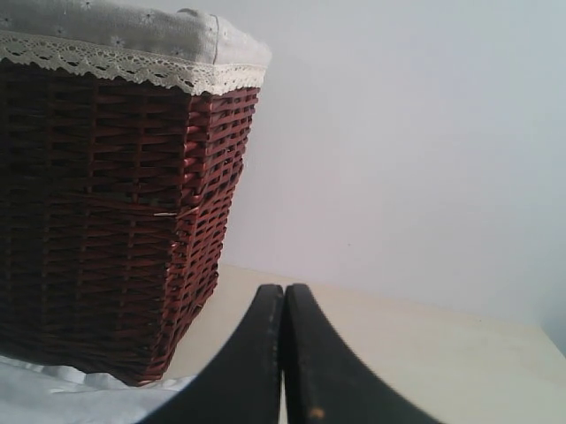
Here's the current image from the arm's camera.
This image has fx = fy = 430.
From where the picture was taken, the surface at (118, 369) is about 0.45 meters away.
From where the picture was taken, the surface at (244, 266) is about 0.73 meters away.
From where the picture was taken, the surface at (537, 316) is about 0.73 meters away.
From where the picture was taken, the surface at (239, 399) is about 0.07 meters away.
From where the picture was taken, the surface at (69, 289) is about 0.43 meters away.
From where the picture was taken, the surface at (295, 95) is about 0.63 meters away.
